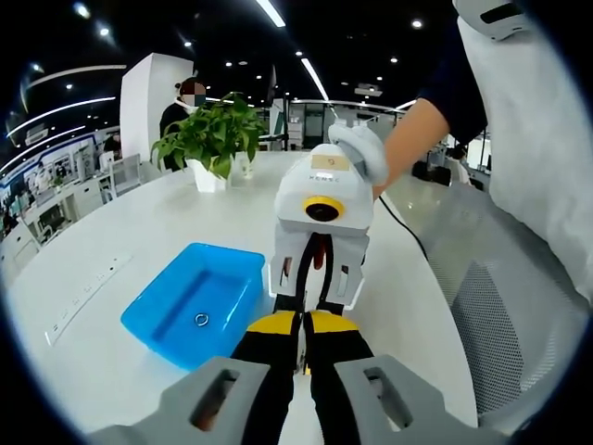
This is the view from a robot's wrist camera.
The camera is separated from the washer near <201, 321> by 7.7 in.
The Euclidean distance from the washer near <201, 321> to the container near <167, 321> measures 2.0 in.
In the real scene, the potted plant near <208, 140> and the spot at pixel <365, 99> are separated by 237.2 in, point to point.
